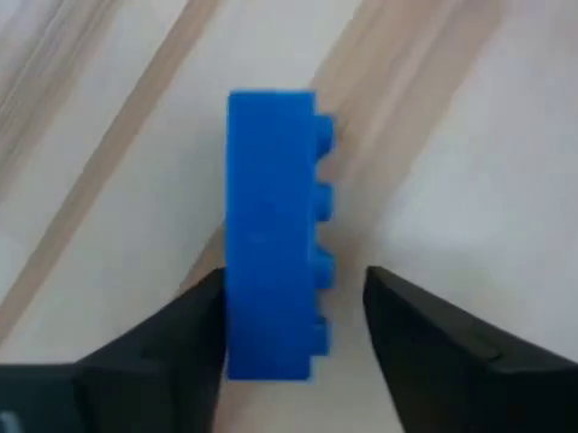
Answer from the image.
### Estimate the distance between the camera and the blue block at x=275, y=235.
The camera is separated from the blue block at x=275, y=235 by 8.5 centimeters.

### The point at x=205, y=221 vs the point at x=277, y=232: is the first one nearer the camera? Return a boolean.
False

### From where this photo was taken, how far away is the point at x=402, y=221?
The depth of the point at x=402, y=221 is 11.8 centimeters.

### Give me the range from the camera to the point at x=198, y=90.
From the lens, the point at x=198, y=90 is about 11.5 centimeters away.

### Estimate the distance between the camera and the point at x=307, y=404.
From the viewpoint of this photo, the point at x=307, y=404 is 11.8 centimeters away.

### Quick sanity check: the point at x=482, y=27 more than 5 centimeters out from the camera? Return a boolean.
True

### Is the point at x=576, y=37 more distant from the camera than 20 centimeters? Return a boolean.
False

